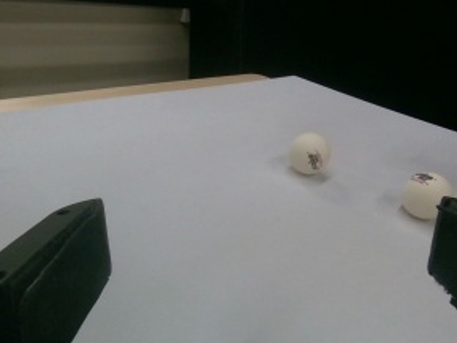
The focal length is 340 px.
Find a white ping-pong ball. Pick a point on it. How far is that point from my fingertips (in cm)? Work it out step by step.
Where the fingertips would meet: pixel (263, 212), depth: about 11.4 cm
White ping-pong ball: pixel (427, 187), depth: about 27.6 cm
Forward = object depth - fingertip depth = 27.6 - 11.4 = 16.2 cm
Right of the fingertips: about 14.7 cm
Down from the fingertips: about -1.0 cm
Straight-line distance = sqrt(forward^2 + right^2 + down^2) = sqrt(16.2^2 + 14.7^2 + (-1.0)^2) = 21.9 cm
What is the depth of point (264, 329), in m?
0.185
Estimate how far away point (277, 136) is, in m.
0.411
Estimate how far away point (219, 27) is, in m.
1.408
